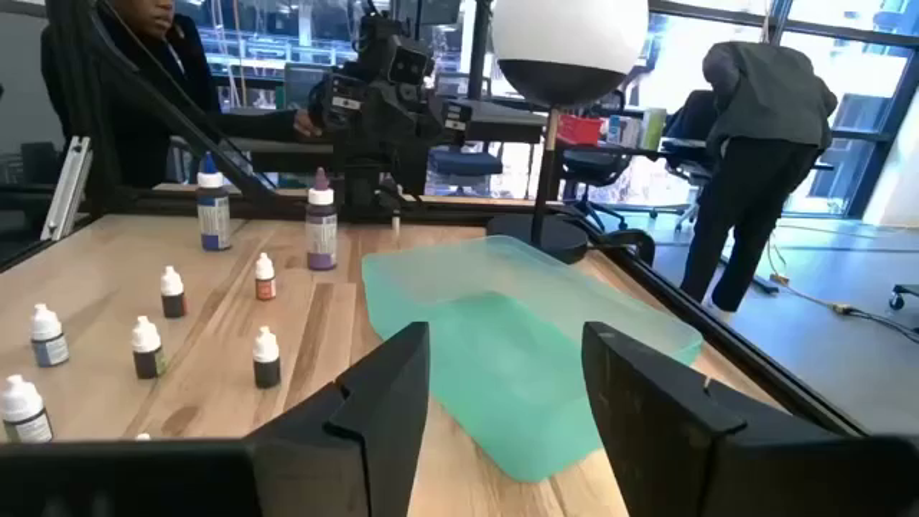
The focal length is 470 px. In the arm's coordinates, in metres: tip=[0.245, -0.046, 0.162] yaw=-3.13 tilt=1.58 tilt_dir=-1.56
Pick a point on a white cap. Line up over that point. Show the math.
White cap: at (23, 404)
Spot straight below the gripper: below the image
Offset right in the image ≈ -0.260 m
Offset up in the image ≈ 0.131 m
Image right, in the arm's axes = (cos(yaw), sin(yaw)) = (cos(-3.13), sin(-3.13)) = (-1.000, -0.012)
Image up, in the arm's axes = (-sin(yaw), cos(yaw)) = (0.012, -1.000)
Move = offset right × image right + offset up × image up = -0.260 × (-1.000, -0.012) + 0.131 × (0.012, -1.000) = (0.262, -0.128) m
Goal = tip + move = (0.245, -0.046) + (0.262, -0.128) = (0.507, -0.174) m
Distance to move = √(0.262² + (-0.128)²) = 0.292 m
Lined up to begin with (within 0.02 m)? 0.292 ≥ 0.02, so no
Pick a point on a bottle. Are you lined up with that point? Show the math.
Bottle: at (49, 343)
Spot straight below the gripper: below the image
Offset right in the image ≈ -0.314 m
Offset up in the image ≈ 0.209 m
Image right, in the arm's axes = (cos(yaw), sin(yaw)) = (cos(-3.13), sin(-3.13)) = (-1.000, -0.012)
Image up, in the arm's axes = (-sin(yaw), cos(yaw)) = (0.012, -1.000)
Move = offset right × image right + offset up × image up = -0.314 × (-1.000, -0.012) + 0.209 × (0.012, -1.000) = (0.317, -0.205) m
Goal = tip + move = (0.245, -0.046) + (0.317, -0.205) = (0.562, -0.251) m
Distance to move = √(0.317² + (-0.205)²) = 0.378 m
Lined up (within 0.02 m)? 0.378 ≥ 0.02, so no
